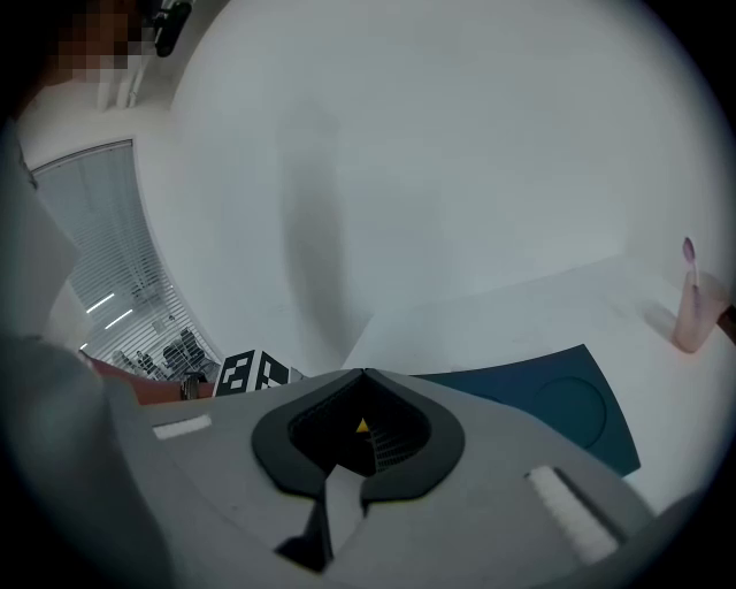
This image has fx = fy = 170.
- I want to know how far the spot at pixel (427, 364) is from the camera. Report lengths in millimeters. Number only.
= 326
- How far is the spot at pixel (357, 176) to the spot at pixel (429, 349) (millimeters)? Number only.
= 449
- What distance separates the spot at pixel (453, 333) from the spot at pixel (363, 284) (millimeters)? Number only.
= 273
